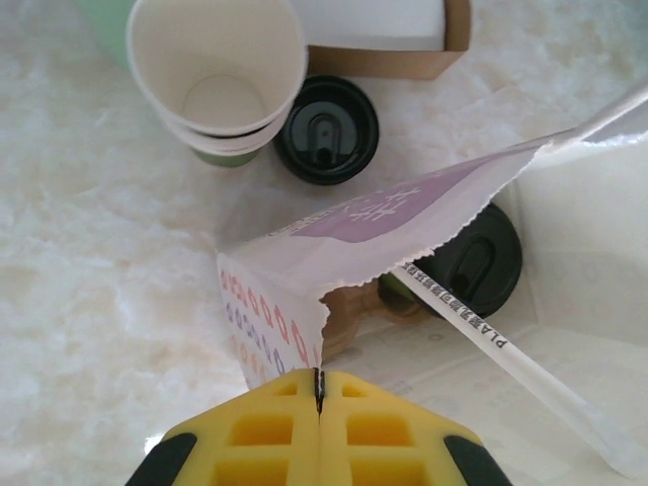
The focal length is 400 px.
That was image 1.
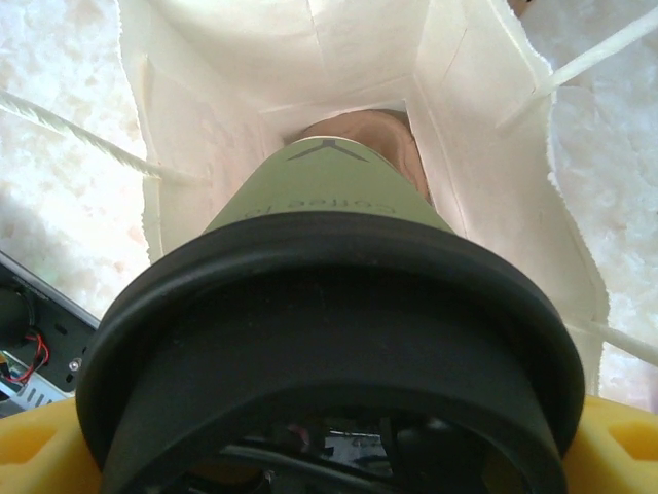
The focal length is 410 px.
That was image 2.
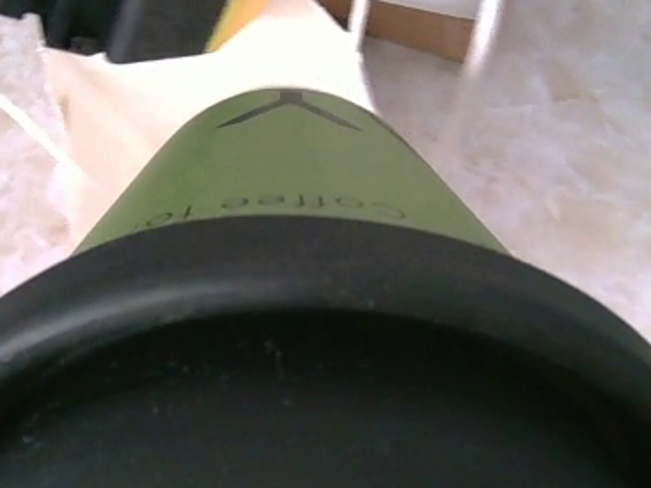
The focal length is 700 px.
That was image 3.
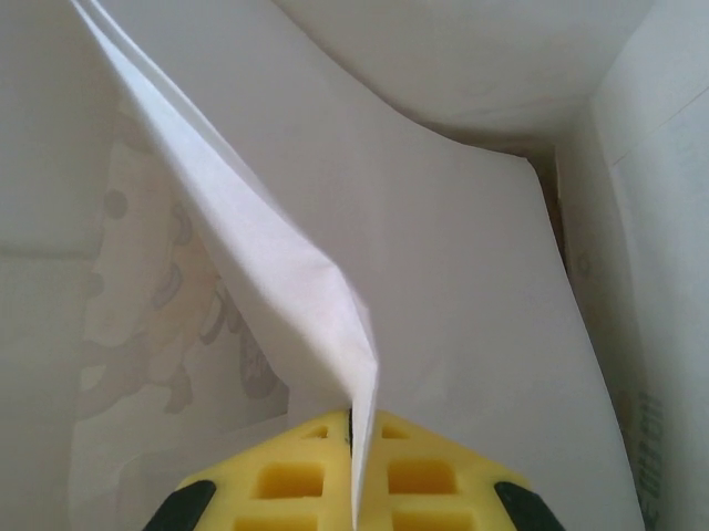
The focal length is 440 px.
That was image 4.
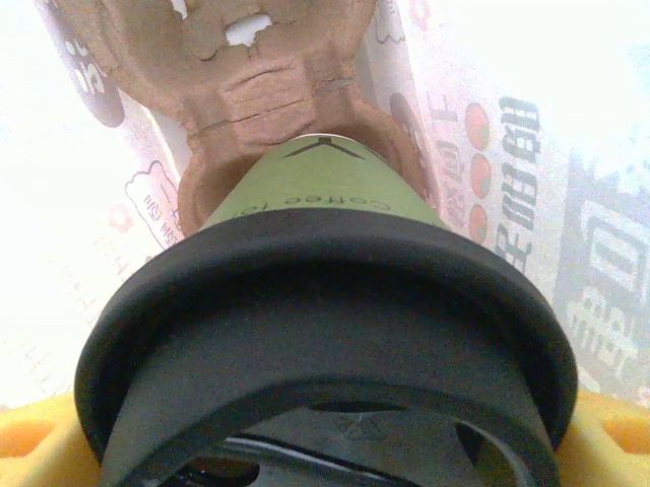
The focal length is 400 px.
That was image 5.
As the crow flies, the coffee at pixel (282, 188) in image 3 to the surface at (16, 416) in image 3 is 3.4 centimetres.
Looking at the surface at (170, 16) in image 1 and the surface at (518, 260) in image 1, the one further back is the surface at (518, 260) in image 1.
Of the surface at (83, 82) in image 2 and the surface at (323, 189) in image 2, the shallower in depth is the surface at (323, 189) in image 2.
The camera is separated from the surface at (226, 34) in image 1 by 24.9 centimetres.
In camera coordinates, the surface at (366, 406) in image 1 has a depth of 7.4 centimetres.
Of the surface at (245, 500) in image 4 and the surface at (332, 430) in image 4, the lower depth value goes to the surface at (245, 500) in image 4.
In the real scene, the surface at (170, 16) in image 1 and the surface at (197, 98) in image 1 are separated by 8.5 centimetres, point to point.
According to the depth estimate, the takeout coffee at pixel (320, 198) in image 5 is 7.3 centimetres from the camera.
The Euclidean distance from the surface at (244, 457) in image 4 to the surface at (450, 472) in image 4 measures 3.3 centimetres.
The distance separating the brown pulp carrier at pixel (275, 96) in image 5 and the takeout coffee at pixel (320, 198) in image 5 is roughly 10.4 centimetres.
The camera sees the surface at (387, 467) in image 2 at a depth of 6.8 centimetres.
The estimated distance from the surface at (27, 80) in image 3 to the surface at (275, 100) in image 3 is 59.0 centimetres.
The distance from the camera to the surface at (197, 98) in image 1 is 29.6 centimetres.
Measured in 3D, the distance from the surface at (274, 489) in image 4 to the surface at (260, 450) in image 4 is 0.6 centimetres.
